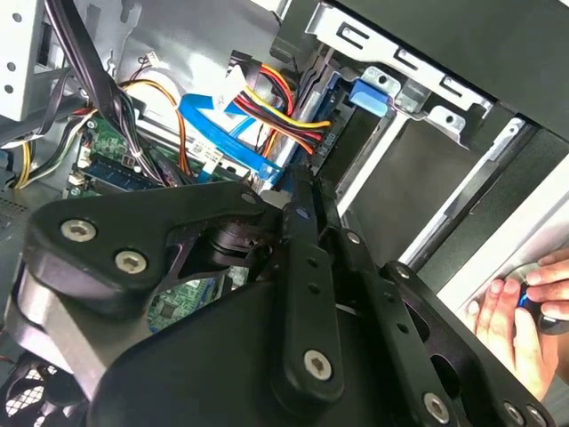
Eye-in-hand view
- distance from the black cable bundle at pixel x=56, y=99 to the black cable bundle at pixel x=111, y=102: 41 millimeters
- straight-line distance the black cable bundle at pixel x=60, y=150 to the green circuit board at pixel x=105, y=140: 44 millimeters
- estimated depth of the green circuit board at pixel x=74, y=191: 332 millimeters
